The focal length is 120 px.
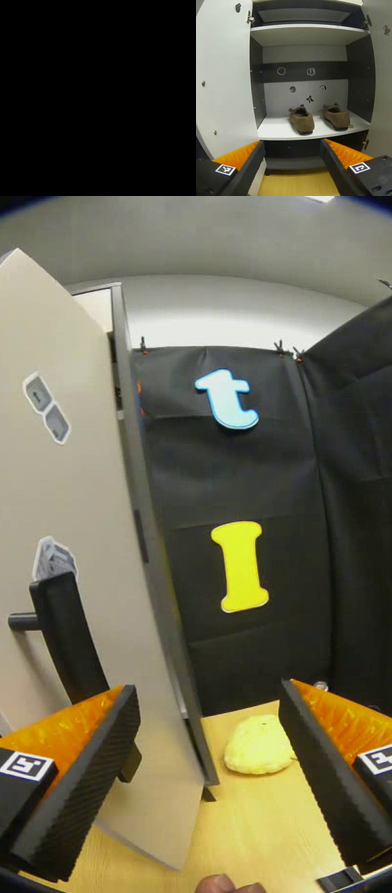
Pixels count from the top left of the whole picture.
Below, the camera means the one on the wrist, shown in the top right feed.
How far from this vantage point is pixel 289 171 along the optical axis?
530 millimetres

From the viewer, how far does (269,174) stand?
50.8cm

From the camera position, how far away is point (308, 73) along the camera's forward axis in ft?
2.085

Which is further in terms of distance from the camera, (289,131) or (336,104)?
(336,104)

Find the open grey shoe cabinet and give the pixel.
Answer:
(309, 32)

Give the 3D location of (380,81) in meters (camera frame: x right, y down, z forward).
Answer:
(0.323, -0.060, 0.344)

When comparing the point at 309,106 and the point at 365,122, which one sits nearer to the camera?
the point at 365,122

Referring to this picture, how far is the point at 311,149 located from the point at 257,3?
0.863 meters

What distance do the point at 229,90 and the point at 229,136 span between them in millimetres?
116

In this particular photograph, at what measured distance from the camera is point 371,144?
0.376m

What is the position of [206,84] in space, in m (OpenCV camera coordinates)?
(-0.143, -0.022, 0.151)

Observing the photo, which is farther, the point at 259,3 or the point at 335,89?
the point at 335,89

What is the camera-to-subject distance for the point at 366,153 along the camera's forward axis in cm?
39.3

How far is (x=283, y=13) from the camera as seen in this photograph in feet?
1.453

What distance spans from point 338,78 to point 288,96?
32.2 cm

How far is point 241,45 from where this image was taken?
0.903 ft

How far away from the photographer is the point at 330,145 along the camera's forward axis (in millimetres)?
130

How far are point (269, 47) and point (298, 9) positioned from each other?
11.54 inches
